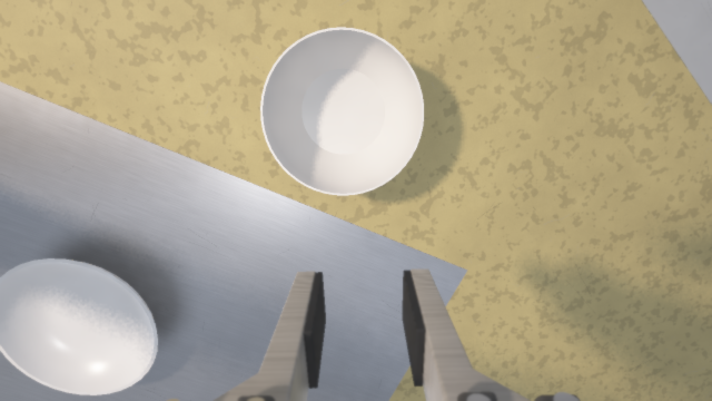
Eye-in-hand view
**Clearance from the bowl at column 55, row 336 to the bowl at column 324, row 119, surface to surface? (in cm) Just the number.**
15.9

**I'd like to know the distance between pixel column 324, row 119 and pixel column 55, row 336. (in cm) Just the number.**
30.2

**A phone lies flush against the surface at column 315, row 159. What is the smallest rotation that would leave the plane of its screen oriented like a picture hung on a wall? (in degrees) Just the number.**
42

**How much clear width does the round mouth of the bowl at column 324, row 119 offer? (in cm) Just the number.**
9.8

